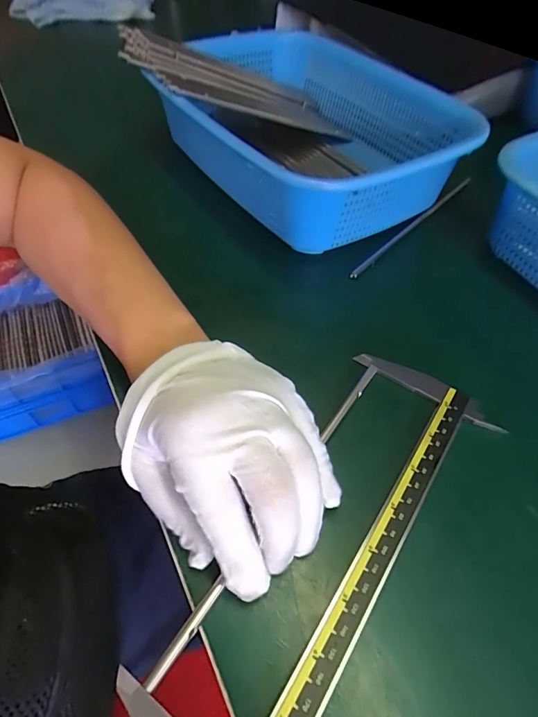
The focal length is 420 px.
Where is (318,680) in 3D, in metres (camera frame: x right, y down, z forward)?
(0.020, 0.132, 0.173)

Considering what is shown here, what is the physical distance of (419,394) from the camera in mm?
265

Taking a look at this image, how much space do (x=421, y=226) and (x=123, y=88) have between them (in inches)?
17.42

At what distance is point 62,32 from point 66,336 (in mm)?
597

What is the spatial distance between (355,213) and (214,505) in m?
0.239

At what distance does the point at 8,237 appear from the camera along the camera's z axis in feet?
0.925

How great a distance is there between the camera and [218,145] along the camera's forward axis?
1.013 feet

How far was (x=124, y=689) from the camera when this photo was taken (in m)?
0.167

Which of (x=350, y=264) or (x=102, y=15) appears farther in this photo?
(x=102, y=15)

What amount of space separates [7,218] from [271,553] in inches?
10.01

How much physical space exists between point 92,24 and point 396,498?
68.6cm

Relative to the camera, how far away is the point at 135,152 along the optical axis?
58.3cm

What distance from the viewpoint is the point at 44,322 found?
0.988 m

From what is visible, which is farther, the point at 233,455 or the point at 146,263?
the point at 146,263

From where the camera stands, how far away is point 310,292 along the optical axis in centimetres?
32.8

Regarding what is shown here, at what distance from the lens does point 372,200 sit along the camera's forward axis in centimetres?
31.1

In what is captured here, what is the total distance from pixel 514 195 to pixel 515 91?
0.976 feet

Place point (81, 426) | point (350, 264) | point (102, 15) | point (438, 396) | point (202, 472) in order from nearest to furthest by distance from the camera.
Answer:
point (202, 472), point (438, 396), point (350, 264), point (102, 15), point (81, 426)

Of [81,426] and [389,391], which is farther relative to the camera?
[81,426]

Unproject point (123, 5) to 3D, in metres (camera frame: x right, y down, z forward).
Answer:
(-0.190, -0.461, 0.552)

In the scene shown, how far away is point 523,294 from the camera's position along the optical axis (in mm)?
326

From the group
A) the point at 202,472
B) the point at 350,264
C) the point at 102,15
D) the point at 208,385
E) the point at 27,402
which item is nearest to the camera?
the point at 202,472

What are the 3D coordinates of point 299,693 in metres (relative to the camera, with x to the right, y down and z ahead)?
(0.012, 0.134, 0.169)
